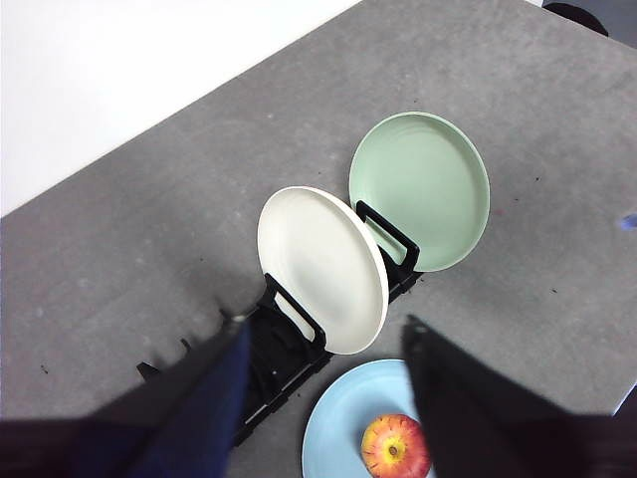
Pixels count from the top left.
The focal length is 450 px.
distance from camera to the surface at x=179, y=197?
Roughly 28.1 inches.

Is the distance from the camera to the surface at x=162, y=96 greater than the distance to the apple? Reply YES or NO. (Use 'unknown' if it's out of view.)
YES.

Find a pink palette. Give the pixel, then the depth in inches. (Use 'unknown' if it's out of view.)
unknown

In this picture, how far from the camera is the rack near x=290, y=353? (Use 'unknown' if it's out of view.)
Roughly 21.8 inches.

